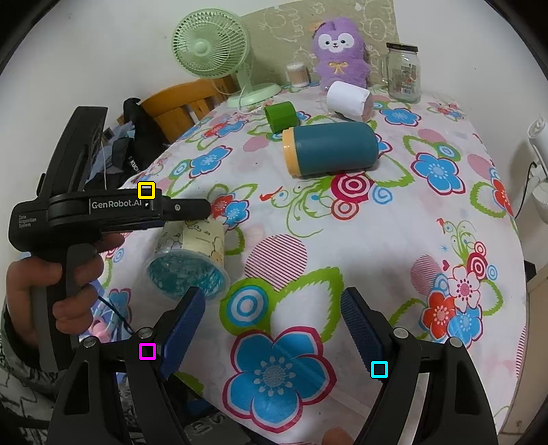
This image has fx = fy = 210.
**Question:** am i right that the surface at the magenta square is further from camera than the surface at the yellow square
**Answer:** No.

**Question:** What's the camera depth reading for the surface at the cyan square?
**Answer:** That's 6.1 cm.

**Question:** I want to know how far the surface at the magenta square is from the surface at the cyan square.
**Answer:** About 9.0 cm, straight-line.

